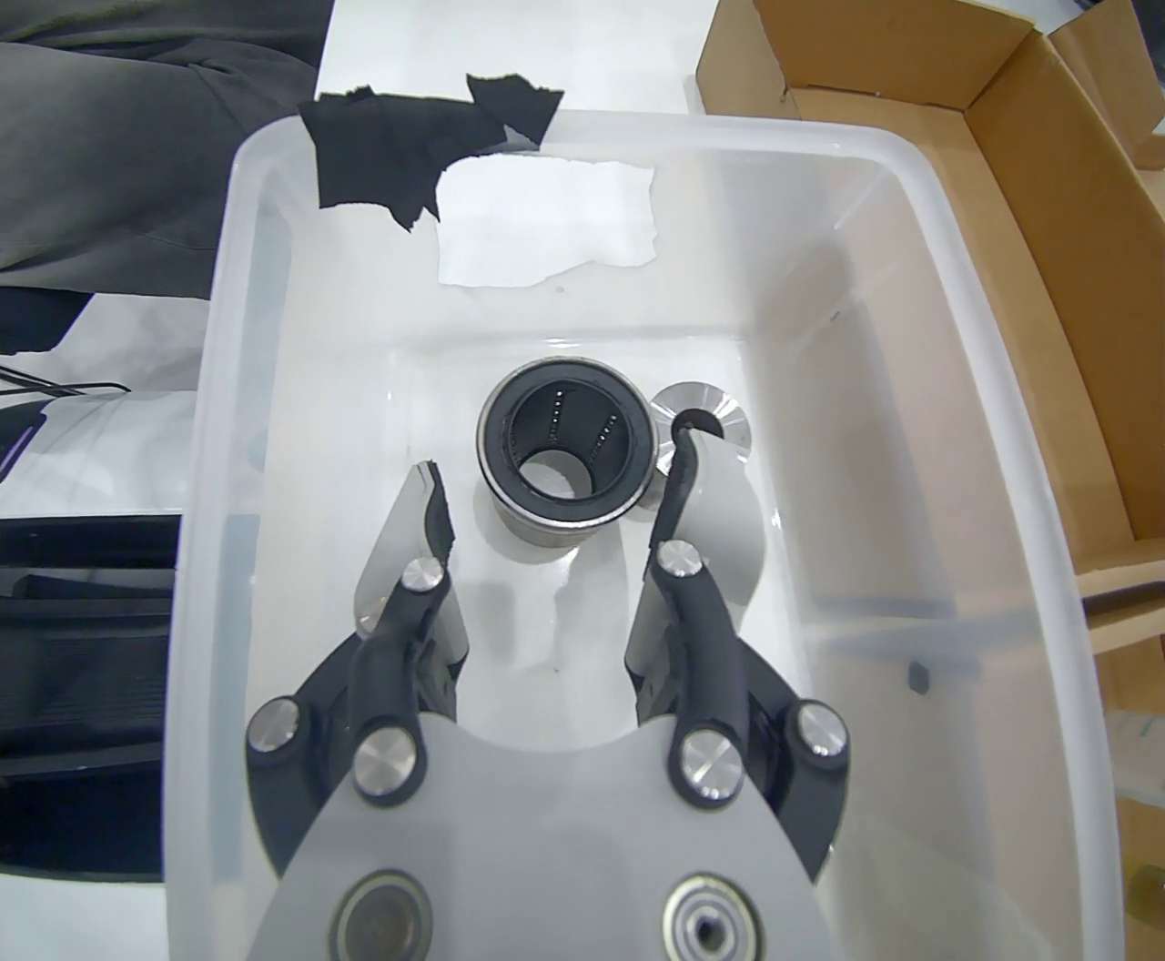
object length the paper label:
7.0cm
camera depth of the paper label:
14.3cm
